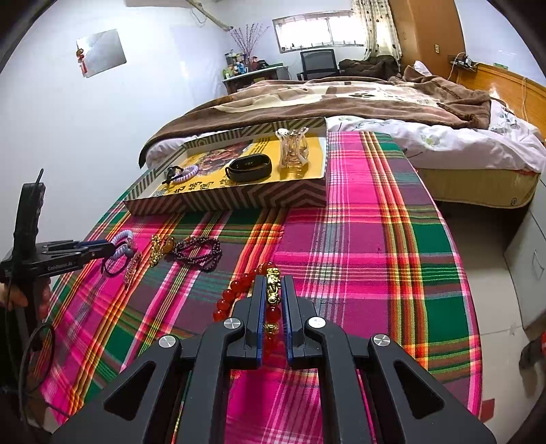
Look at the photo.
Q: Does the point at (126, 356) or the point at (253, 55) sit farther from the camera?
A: The point at (253, 55)
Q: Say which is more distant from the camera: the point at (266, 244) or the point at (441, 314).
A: The point at (266, 244)
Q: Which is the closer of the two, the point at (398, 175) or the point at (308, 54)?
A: The point at (398, 175)
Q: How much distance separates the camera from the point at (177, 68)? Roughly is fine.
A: 1.47 meters
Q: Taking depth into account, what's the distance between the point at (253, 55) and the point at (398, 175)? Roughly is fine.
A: 2.99 meters
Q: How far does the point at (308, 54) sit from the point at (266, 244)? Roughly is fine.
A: 2.82 meters
